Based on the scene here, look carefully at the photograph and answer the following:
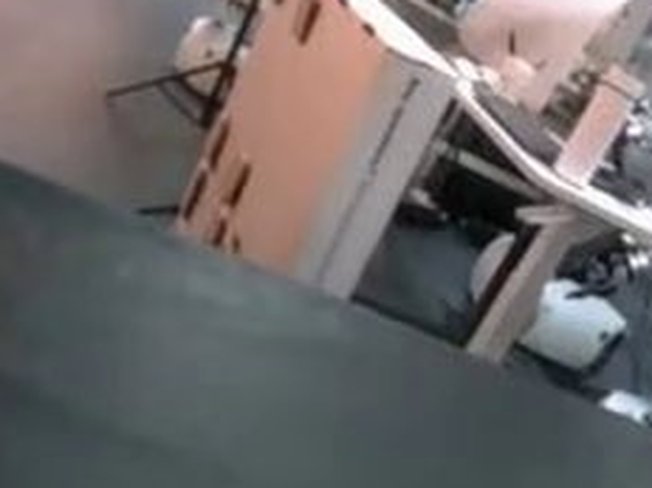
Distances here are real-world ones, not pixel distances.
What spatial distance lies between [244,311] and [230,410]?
4.24 inches

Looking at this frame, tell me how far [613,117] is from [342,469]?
3.773 feet

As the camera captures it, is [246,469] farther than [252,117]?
No

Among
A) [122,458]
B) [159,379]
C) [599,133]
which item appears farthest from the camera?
[599,133]

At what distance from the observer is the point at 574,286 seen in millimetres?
2802

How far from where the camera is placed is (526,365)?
2.937 meters

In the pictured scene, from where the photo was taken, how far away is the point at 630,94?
1470 millimetres

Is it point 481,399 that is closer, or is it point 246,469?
point 246,469

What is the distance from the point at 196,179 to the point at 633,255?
3.791 feet

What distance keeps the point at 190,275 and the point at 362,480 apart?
18.2 cm

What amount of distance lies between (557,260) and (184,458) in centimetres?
130.6

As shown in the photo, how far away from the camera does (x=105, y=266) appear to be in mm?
542

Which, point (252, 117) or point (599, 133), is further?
point (252, 117)

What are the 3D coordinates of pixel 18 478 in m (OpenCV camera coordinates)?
(-0.119, 0.091, 0.365)

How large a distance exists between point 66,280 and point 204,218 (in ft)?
4.430

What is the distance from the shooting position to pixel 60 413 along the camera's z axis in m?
0.411

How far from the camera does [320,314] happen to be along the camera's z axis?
617mm

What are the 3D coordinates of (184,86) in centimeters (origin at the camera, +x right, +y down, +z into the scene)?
(-56.5, -63.4, 396.8)

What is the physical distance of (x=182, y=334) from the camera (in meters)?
0.514

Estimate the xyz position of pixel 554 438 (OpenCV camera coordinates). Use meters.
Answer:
(0.160, 0.135, 0.624)

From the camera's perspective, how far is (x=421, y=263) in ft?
11.280

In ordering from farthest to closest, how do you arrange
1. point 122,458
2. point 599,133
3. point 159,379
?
point 599,133, point 159,379, point 122,458

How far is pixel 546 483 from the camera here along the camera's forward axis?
1.834 ft
